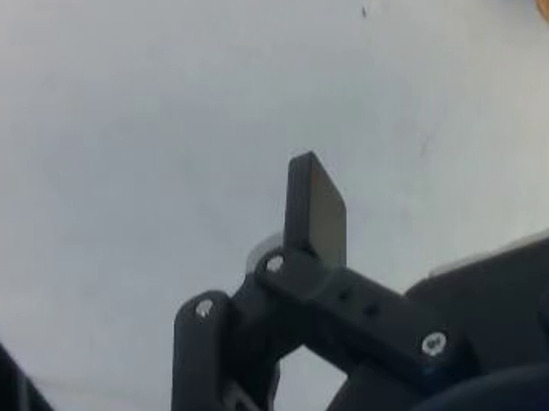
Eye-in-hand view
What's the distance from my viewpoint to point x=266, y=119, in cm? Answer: That's 49.9 centimeters.
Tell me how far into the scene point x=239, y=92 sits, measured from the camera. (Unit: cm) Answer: About 48.9 centimeters from the camera.
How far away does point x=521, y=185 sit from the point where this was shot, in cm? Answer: 50.8 centimeters, roughly.
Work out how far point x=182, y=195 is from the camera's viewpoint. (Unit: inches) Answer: 21.4 inches.
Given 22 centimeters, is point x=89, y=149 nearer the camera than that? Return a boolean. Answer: False
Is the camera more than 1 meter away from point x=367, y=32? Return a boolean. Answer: False
